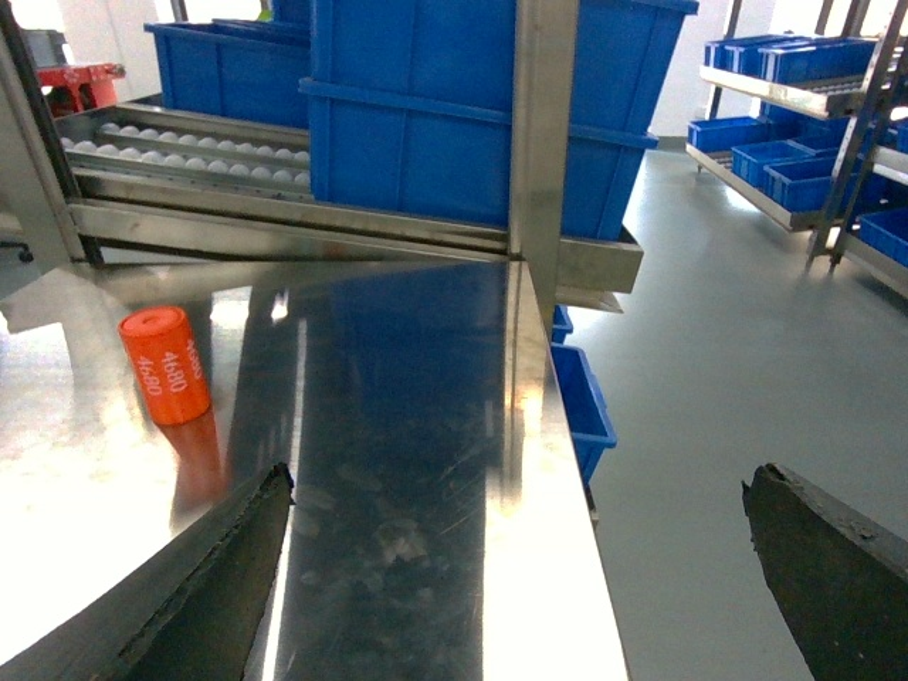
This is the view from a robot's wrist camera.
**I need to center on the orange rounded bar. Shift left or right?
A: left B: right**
A

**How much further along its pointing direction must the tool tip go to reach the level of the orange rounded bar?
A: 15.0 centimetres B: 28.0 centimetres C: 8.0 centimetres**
B

